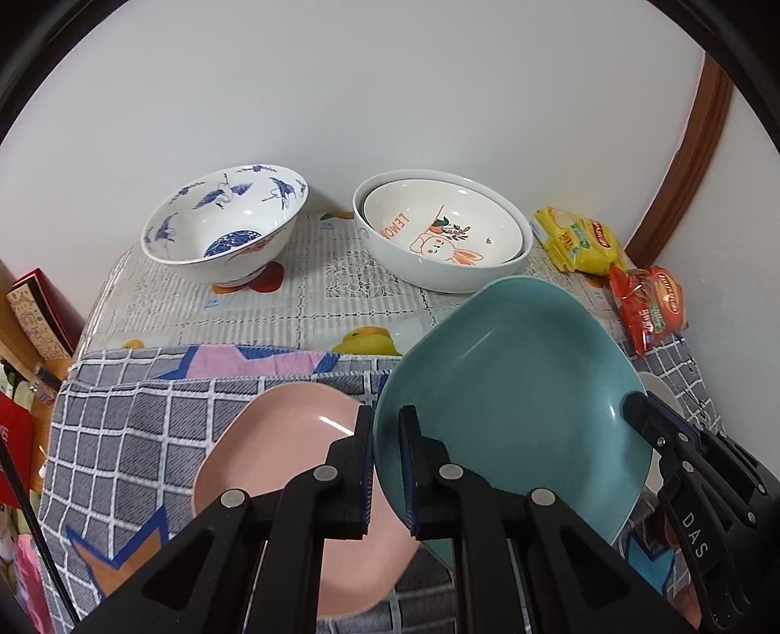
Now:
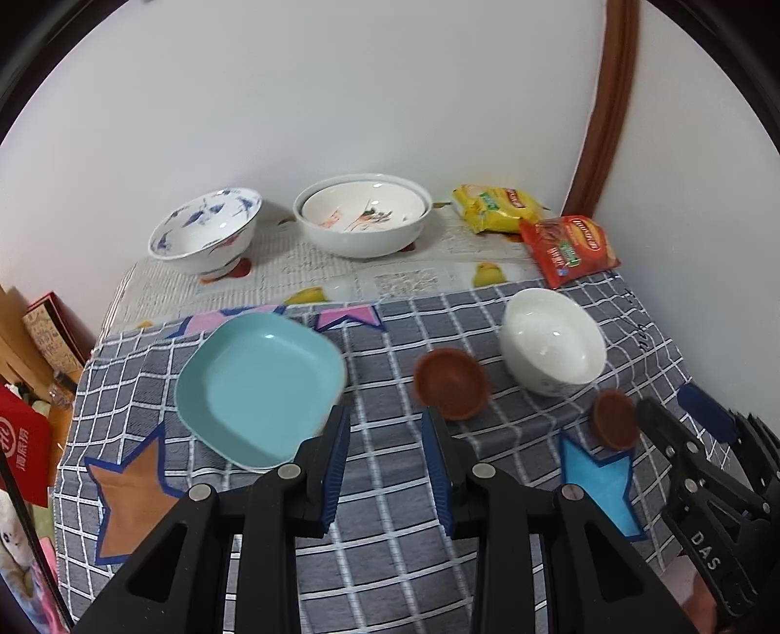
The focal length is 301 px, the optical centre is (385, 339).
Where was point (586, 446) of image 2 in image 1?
[645, 541]
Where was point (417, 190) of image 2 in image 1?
[510, 210]
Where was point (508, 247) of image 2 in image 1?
[591, 294]
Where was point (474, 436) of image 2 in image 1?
hidden
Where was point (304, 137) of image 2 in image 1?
[371, 111]
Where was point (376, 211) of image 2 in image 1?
[450, 222]
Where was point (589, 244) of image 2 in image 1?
[671, 306]
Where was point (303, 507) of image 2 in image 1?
on the gripper
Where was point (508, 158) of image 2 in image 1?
[593, 183]
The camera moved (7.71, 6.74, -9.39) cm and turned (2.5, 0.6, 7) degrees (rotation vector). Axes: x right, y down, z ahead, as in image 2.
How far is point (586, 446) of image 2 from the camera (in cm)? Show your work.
In image 1: (645, 541)
Lens distortion: too large to triangulate
Depth by eye ~ 24.7 cm
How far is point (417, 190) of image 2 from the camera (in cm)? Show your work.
In image 1: (510, 210)
Lens distortion: too large to triangulate
Depth by eye ~ 42.6 cm
